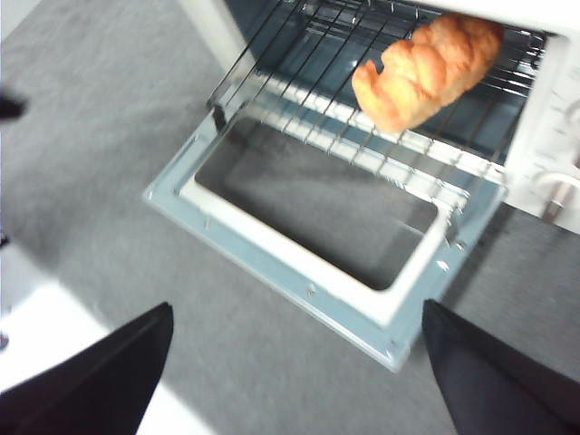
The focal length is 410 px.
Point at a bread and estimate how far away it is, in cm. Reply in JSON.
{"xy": [449, 53], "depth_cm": 27.9}
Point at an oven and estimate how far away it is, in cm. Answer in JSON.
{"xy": [357, 219], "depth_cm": 38.3}
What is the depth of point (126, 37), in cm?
58.9
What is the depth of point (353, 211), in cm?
38.7
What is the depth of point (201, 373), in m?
0.366
